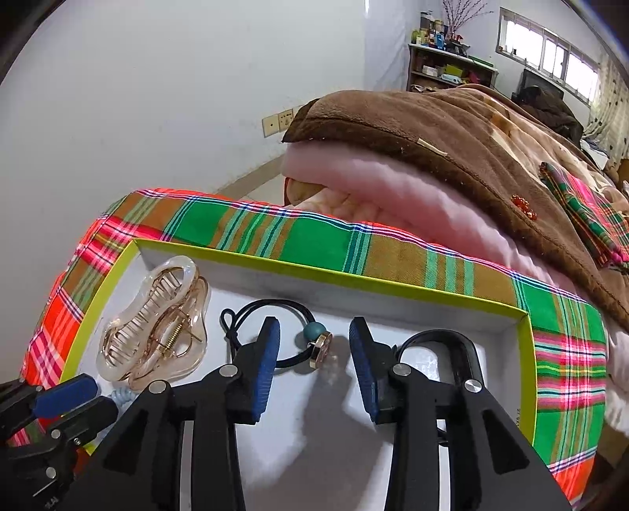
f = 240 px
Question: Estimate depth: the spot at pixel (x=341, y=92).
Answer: Roughly 322 millimetres from the viewpoint.

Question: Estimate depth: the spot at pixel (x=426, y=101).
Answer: Roughly 323 millimetres from the viewpoint.

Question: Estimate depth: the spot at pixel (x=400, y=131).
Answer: Roughly 257 millimetres from the viewpoint.

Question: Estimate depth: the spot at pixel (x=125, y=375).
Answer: Roughly 87 millimetres from the viewpoint.

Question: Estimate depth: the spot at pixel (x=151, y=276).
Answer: Roughly 124 millimetres from the viewpoint.

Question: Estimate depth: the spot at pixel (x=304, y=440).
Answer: Roughly 99 millimetres from the viewpoint.

